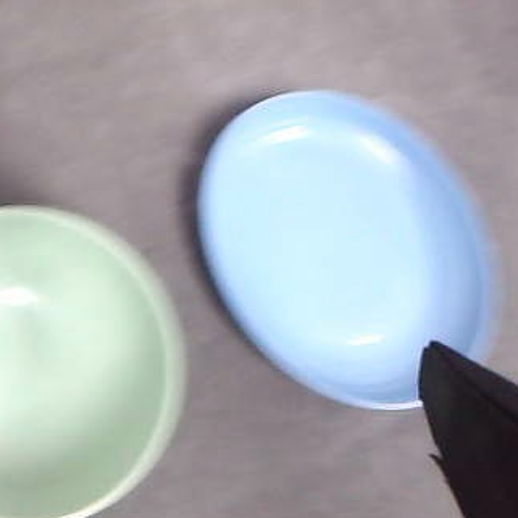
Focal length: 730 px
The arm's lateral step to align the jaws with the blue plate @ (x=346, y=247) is 0.120 m right.
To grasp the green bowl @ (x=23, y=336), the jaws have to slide left.
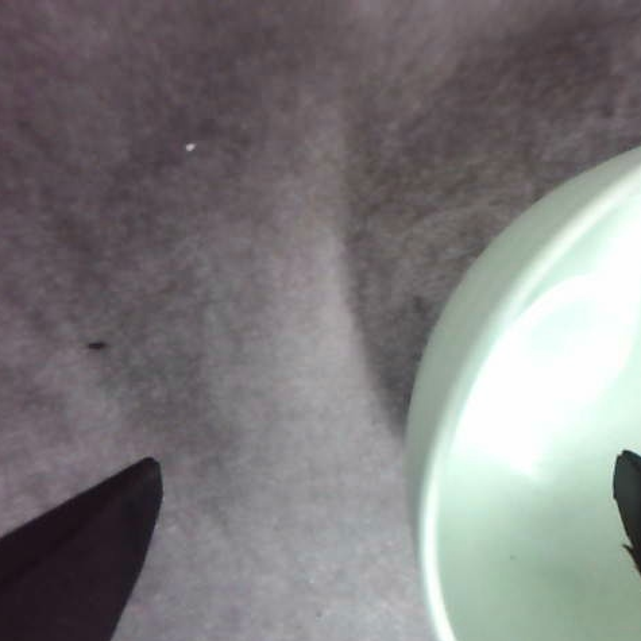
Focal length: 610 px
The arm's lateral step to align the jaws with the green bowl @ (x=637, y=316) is 0.065 m right.
